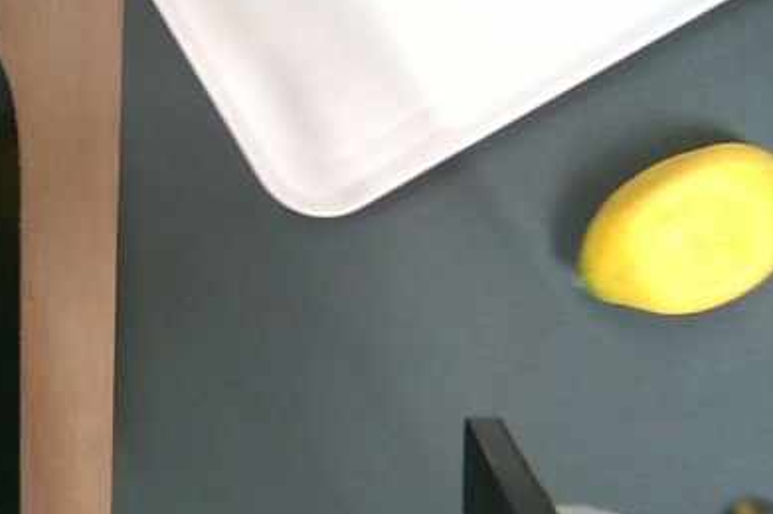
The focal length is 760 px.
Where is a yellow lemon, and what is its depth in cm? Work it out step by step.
Position in the image: (694, 230)
Endpoints: (668, 159), (711, 308)
Span in pixels = √((711 − 668)² + (308 − 159)²) = 155 px
True span ≈ 5.8 cm
Depth = focal length × true span / span in pixels = 760 × 5.8 / 155 = 28.4 cm
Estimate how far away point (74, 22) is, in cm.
18.7
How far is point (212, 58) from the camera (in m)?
0.37
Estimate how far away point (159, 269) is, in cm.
39.8
